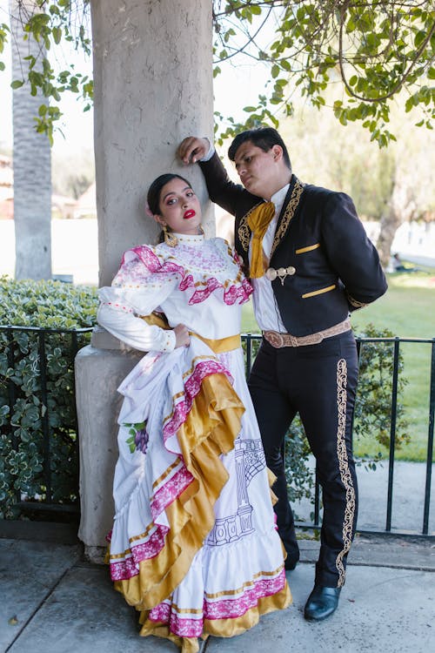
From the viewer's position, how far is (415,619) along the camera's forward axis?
9.16ft

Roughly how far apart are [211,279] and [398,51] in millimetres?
2548

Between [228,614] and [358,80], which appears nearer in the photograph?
[228,614]

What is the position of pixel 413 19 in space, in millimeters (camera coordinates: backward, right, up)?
(-4246, 1275, 1993)

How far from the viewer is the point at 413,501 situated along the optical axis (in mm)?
4848

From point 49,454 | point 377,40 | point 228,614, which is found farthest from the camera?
point 377,40

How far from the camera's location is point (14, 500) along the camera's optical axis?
3617mm

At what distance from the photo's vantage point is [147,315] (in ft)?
9.00

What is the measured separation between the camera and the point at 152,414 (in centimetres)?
268

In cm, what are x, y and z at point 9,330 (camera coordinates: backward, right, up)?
(-354, -113, -2)

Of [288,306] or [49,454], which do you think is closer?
[288,306]

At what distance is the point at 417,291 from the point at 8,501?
737 inches

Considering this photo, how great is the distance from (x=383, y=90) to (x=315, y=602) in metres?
3.30

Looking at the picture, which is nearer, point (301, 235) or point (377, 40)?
point (301, 235)

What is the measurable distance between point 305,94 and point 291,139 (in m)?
15.9

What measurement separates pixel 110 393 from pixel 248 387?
0.66 meters

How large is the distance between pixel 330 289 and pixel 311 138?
1859 centimetres

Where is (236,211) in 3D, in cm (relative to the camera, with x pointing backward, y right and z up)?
(-301, 9, 53)

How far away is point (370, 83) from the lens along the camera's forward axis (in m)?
4.48

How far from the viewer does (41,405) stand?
3545 millimetres

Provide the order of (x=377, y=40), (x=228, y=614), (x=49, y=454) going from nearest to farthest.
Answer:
(x=228, y=614), (x=49, y=454), (x=377, y=40)

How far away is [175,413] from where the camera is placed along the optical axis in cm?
258

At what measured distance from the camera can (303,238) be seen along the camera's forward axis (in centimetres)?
266
